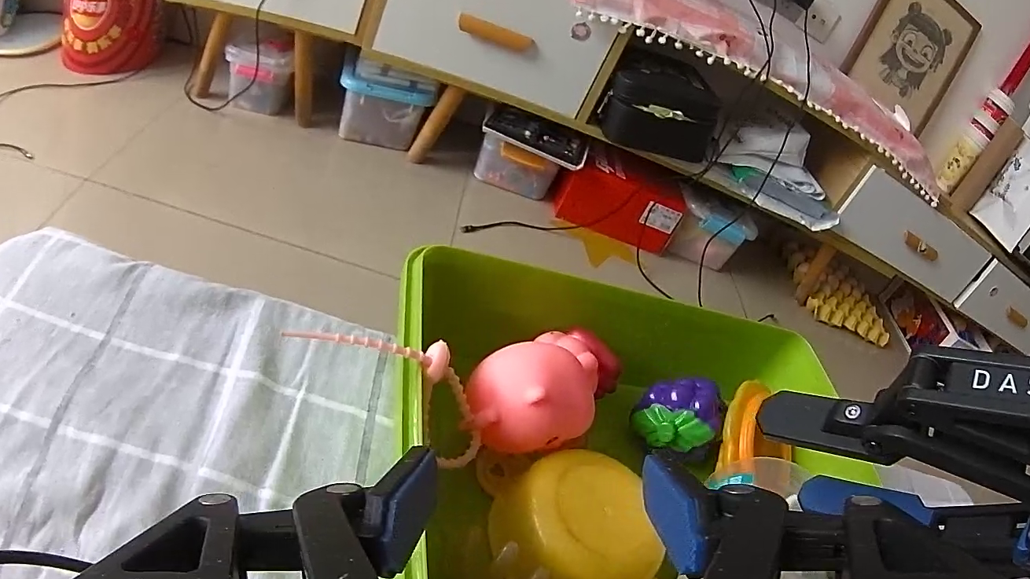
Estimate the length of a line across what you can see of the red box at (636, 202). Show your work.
Physical size ≈ 23.1 cm
Edges: (564, 174), (680, 219)
Size in pixels = √((680 - 564)² + (219 - 174)²) = 124 px
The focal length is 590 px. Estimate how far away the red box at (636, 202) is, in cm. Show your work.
Distance = focal length · physical size / size in pixels = 590 · 23.1 / 124 = 109.9 cm
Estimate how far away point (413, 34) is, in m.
0.82
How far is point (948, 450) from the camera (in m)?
0.14
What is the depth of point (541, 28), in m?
0.82
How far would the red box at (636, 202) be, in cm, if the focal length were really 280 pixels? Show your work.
Distance = focal length · physical size / size in pixels = 280 · 23.1 / 124 = 52.2 cm
